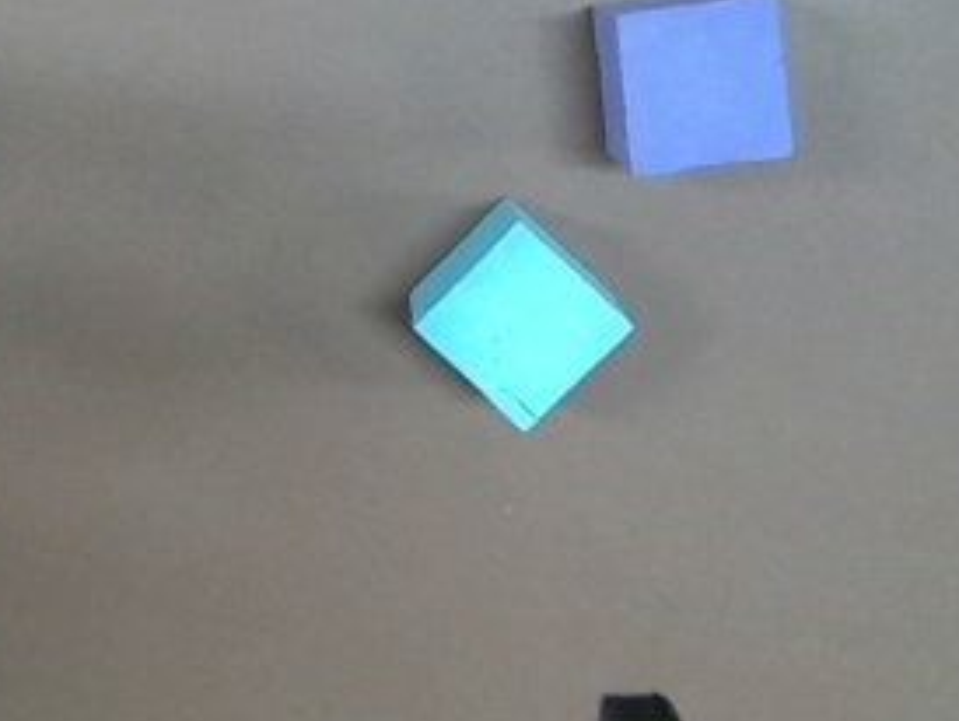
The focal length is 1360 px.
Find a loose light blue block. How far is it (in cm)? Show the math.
Location: (523, 309)
Opposite edges: (459, 373), (573, 259)
Size in the image = sqrt((573 - 459)**2 + (373 - 259)**2) = 161 px
Actual size ~ 6.1 cm
Depth = focal length * actual size / size in the image = 1360 * 6.1 / 161 = 51.5 cm
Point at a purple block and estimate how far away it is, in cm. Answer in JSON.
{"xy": [698, 78], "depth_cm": 49.3}
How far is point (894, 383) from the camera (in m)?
0.566
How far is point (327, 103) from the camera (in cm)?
56.2
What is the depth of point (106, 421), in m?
0.593
